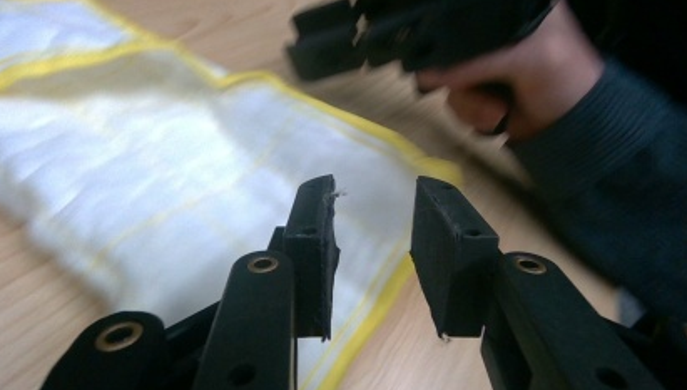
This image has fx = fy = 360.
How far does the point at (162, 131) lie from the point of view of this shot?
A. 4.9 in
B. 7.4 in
B. 7.4 in
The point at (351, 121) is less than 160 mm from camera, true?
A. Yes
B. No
B. No
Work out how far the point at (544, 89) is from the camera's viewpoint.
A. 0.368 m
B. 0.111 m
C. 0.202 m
C. 0.202 m
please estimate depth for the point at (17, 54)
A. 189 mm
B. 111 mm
A. 189 mm
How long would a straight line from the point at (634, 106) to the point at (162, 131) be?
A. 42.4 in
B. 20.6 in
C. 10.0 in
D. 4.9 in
C. 10.0 in
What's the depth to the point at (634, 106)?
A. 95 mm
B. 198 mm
B. 198 mm
